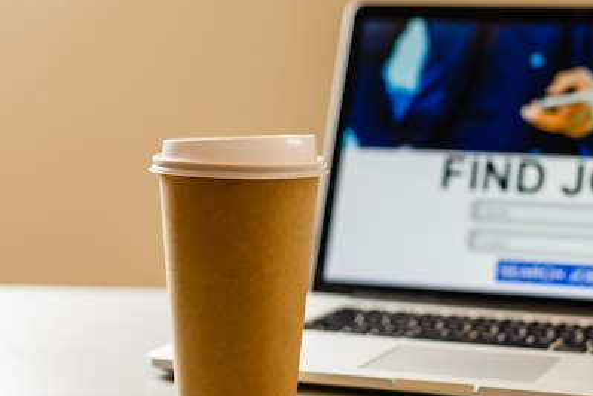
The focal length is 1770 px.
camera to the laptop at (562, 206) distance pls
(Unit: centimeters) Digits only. 116.2
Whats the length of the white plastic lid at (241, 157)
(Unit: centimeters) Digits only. 8.4
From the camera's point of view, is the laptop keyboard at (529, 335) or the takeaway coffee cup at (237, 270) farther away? laptop keyboard
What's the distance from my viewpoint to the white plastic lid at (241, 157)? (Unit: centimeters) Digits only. 85.6
